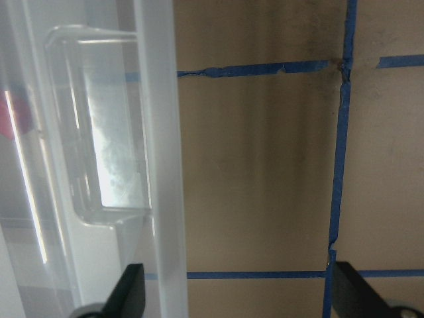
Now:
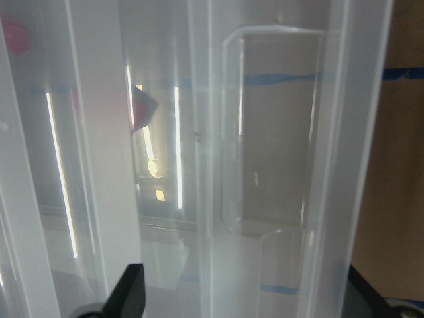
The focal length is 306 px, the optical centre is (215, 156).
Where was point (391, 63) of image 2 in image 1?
[269, 59]
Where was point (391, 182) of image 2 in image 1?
[280, 166]
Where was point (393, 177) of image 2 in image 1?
[282, 161]
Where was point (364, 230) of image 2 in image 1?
[262, 212]
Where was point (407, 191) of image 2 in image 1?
[295, 174]
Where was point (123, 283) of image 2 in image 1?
on the gripper
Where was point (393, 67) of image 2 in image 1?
[271, 62]
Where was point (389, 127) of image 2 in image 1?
[274, 117]
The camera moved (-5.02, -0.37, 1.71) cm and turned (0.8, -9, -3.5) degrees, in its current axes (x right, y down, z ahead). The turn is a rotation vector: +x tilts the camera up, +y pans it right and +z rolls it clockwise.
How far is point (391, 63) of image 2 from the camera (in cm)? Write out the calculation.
In image 1: (269, 59)
Lens distortion: small
With the camera's turn undone = (269, 59) rotated by (-0.8, 9, 3.5) degrees = (326, 65)
Shift in x = 326 - 391 = -65 px
Pixels from centre = 326 - 215 = 111 px
Depth = (focal length * move right - pixels from centre * move ahead) / shift = (306 * (-5.02) - 111 * 1.71) / (-65) = (-1536.12 - 189.81) / (-65) = -1725.93 / (-65) = 26.6 cm
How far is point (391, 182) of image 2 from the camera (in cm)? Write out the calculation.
In image 1: (280, 166)
Lens distortion: small
With the camera's turn undone = (280, 166) rotated by (-0.8, 9, 3.5) degrees = (332, 177)
Shift in x = 332 - 391 = -59 px
Pixels from centre = 332 - 215 = 117 px
Depth = (focal length * move right - pixels from centre * move ahead) / shift = (306 * (-5.02) - 117 * 1.71) / (-59) = (-1536.12 - 200.07) / (-59) = -1736.19 / (-59) = 29.4 cm
